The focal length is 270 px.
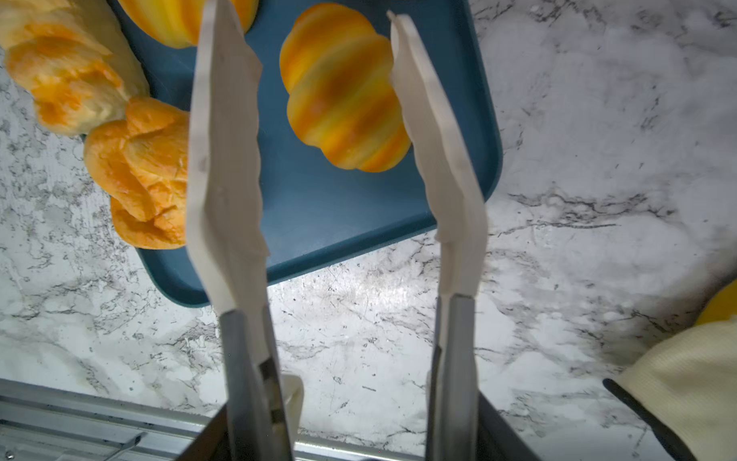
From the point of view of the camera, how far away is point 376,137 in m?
0.142

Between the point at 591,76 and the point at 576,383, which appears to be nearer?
the point at 591,76

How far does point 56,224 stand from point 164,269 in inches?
4.26

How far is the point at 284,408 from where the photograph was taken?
0.070 metres

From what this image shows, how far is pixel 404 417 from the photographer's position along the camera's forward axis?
0.229 meters

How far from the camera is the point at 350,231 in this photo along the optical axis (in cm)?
19.3

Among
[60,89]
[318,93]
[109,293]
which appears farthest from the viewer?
[109,293]

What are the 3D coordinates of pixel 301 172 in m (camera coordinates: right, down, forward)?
(-0.047, -0.038, 0.187)

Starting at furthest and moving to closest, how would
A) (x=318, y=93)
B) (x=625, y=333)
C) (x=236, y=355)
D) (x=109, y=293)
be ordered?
(x=109, y=293), (x=625, y=333), (x=318, y=93), (x=236, y=355)

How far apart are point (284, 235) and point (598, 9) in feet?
0.765

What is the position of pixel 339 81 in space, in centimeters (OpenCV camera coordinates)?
(-1.4, -6.7, 12.7)

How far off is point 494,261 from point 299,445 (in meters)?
0.227

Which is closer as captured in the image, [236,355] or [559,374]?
[236,355]

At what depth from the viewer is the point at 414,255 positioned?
19.8 centimetres

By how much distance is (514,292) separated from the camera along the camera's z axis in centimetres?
19.7

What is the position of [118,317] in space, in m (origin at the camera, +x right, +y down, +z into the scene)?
(-0.225, 0.073, 0.236)

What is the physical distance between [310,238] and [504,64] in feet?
0.537

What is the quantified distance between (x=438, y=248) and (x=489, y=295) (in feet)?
0.162

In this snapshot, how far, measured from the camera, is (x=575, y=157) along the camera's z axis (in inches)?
6.84

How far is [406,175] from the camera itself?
7.12 inches

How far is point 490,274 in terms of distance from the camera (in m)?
0.196

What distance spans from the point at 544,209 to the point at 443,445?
165 mm

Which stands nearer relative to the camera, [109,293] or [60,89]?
[60,89]
